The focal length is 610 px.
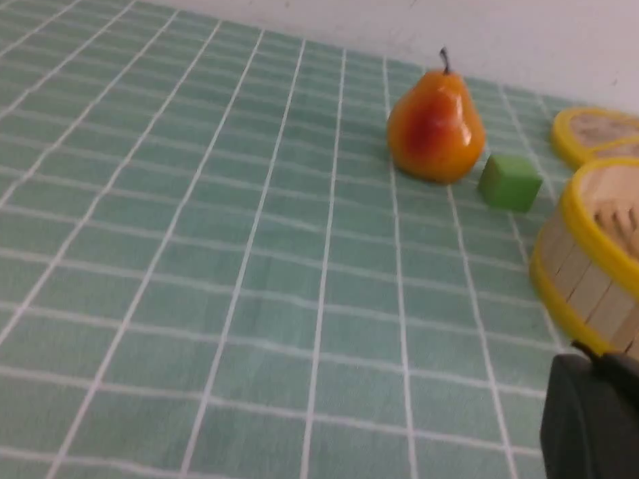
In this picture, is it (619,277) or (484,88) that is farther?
(484,88)

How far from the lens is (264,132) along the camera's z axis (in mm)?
508

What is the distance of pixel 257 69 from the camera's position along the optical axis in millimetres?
619

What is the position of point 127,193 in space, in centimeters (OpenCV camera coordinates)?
(-12.2, -3.0, 39.8)

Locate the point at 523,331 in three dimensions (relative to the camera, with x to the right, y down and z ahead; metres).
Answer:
(0.123, 0.055, 0.361)

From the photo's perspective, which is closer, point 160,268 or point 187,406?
point 187,406

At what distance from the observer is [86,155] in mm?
425

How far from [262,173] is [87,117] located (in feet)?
0.452

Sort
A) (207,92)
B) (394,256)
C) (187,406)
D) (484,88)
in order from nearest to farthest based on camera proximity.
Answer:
(187,406) < (394,256) < (207,92) < (484,88)

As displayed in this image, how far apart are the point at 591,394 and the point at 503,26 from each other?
695 millimetres

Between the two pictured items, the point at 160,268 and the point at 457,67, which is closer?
the point at 160,268

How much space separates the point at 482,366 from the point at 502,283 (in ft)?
0.279

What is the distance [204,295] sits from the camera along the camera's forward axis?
333 millimetres

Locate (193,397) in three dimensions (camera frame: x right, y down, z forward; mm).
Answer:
(-56, 71, 276)

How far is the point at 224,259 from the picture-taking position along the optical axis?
14.22 inches

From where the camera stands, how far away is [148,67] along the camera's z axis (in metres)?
0.565

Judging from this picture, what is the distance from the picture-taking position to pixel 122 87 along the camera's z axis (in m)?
0.521

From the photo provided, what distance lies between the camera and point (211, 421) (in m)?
0.267

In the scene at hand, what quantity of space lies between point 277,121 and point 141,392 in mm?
310

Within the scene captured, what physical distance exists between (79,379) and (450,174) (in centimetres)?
31.7

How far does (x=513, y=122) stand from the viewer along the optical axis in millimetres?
648

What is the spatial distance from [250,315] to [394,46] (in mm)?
505

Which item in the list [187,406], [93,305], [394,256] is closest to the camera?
[187,406]
